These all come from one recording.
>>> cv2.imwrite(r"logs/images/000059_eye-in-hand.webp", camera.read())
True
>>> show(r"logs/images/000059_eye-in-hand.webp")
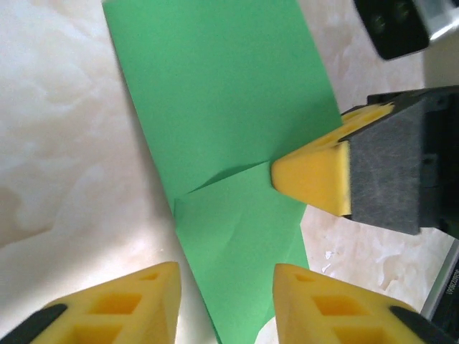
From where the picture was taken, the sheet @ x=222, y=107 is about 5.8 inches away.
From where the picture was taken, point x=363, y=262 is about 9.6 inches away.
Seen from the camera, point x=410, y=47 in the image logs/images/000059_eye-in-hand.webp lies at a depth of 5.5 inches.
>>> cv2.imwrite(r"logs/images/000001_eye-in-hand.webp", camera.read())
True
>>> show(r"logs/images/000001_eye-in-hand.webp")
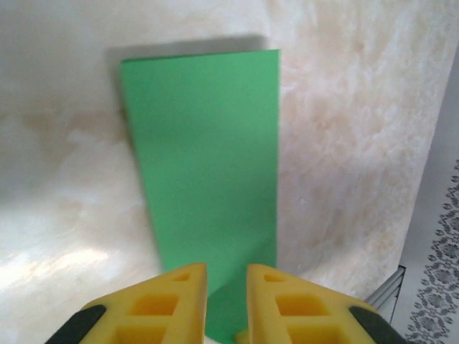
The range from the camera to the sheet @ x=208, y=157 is 6.1 inches.
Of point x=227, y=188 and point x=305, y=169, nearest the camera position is point x=227, y=188.
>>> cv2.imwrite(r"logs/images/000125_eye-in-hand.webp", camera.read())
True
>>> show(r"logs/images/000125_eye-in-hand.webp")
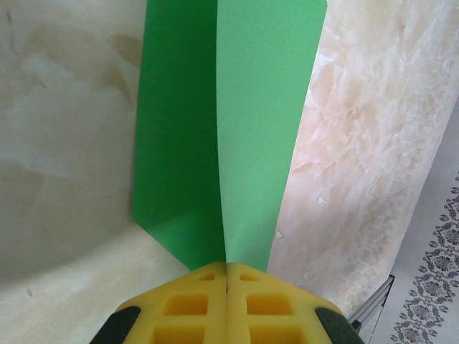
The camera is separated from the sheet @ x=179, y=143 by 3.2 inches.
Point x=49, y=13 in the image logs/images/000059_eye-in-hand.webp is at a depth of 4.8 inches.
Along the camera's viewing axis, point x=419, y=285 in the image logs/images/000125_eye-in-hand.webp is 23.3 inches out.
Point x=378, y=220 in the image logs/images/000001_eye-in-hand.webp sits 16.7 inches from the camera.
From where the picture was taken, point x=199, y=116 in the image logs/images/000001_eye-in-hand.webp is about 5.7 inches away.
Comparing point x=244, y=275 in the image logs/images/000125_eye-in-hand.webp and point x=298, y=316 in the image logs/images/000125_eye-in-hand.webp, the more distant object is point x=244, y=275 in the image logs/images/000125_eye-in-hand.webp.
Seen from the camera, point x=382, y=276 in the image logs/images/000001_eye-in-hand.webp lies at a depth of 20.3 inches.
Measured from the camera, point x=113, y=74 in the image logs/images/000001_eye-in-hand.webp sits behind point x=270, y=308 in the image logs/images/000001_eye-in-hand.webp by 2.2 inches.
